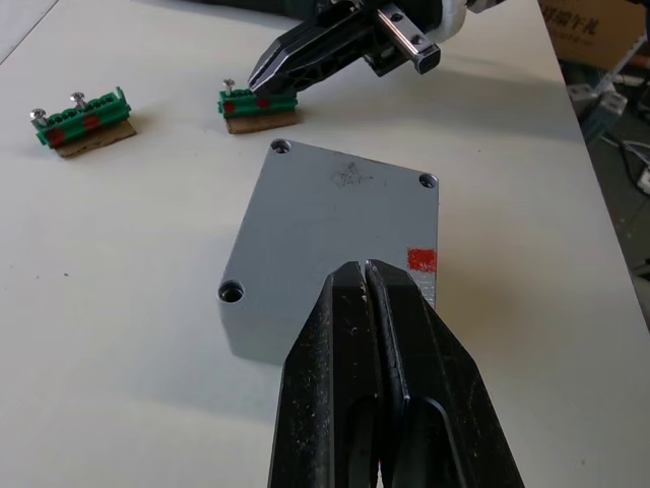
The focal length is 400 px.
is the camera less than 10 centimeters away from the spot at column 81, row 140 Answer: No.
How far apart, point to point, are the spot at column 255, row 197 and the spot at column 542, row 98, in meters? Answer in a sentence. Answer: The direct distance between the spot at column 255, row 197 and the spot at column 542, row 98 works out to 0.264 meters.
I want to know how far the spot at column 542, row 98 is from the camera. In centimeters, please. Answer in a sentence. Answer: The spot at column 542, row 98 lies at roughly 30.3 centimeters from the camera.
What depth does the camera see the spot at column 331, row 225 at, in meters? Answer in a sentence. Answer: Relative to the camera, the spot at column 331, row 225 sits at a depth of 0.148 meters.
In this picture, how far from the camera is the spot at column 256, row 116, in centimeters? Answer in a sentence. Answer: Looking through the camera, the spot at column 256, row 116 is about 24.3 centimeters away.
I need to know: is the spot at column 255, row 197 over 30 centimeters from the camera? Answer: No.
